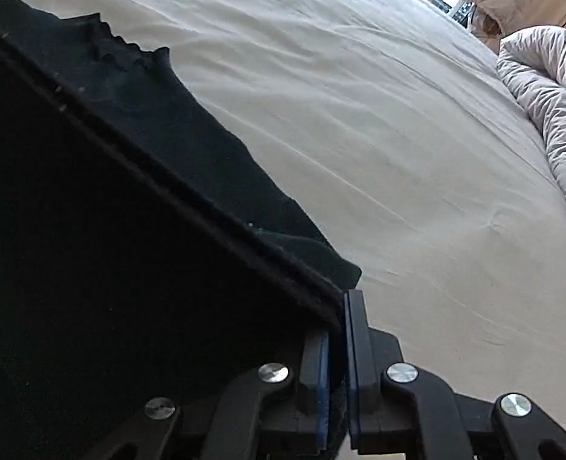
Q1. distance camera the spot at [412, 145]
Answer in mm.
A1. 396 mm.

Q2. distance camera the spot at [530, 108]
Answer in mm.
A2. 783 mm.

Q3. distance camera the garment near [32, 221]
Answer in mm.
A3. 149 mm.

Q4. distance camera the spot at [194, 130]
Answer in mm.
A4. 256 mm.

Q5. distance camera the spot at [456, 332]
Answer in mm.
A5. 277 mm.

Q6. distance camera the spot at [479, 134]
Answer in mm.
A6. 527 mm.

